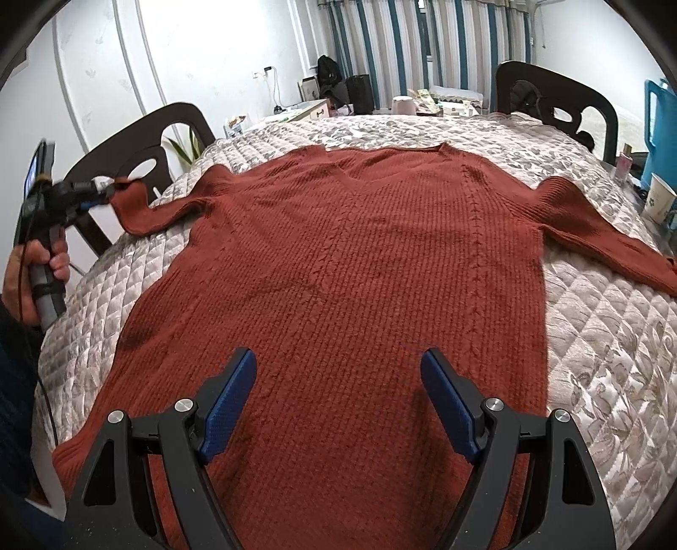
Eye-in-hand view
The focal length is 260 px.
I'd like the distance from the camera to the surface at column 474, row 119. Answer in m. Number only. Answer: 0.430
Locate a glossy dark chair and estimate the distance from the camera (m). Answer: column 140, row 140, 0.374 m
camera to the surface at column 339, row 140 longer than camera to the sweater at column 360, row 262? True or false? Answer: True.
